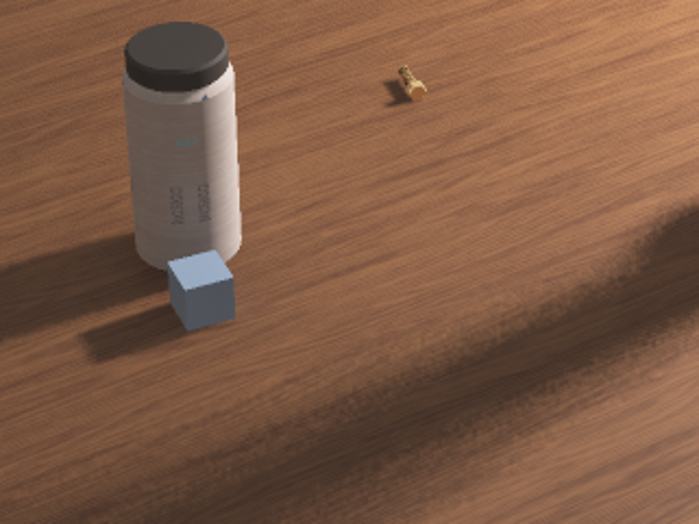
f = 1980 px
Q1. At what distance from the camera does the block at pixel (201, 290) appear?
A1. About 114.0 cm.

Q2. Say how far the block at pixel (201, 290) is from the jar at pixel (181, 142).
A2. About 8.6 cm.

Q3. Relative to the camera, is the surface at (364, 114) nearer than the surface at (142, 131)?
A3. No.

